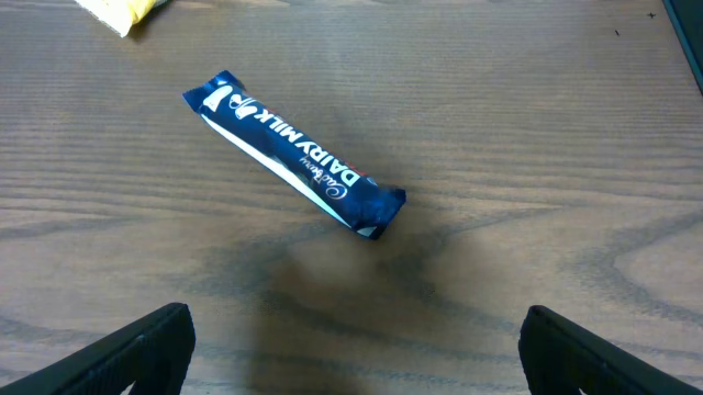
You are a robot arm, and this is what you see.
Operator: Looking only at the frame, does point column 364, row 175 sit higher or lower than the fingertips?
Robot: Higher.
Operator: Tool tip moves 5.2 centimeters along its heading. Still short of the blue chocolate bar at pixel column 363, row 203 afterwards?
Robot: Yes.
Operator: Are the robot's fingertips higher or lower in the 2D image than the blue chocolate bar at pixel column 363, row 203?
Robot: Lower.
